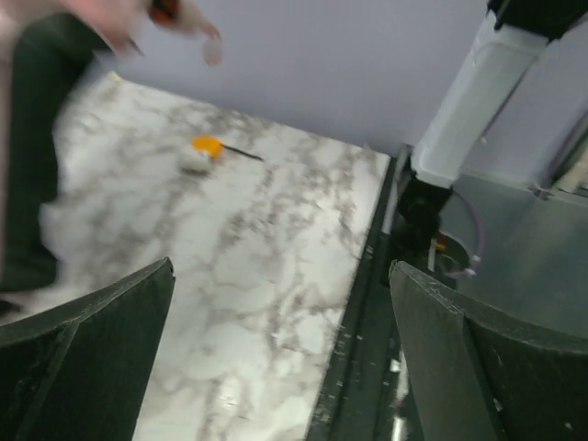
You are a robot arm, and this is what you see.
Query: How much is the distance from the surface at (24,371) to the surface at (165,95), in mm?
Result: About 906 mm apart.
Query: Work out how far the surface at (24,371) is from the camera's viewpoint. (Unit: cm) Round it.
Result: The camera is 7 cm from the surface at (24,371).
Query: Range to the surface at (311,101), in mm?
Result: 809 mm.
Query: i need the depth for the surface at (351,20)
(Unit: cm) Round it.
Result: About 68 cm.
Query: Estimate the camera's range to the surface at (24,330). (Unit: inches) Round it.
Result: Estimated at 3 in.
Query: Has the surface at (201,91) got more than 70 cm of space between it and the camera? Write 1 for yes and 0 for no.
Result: 1
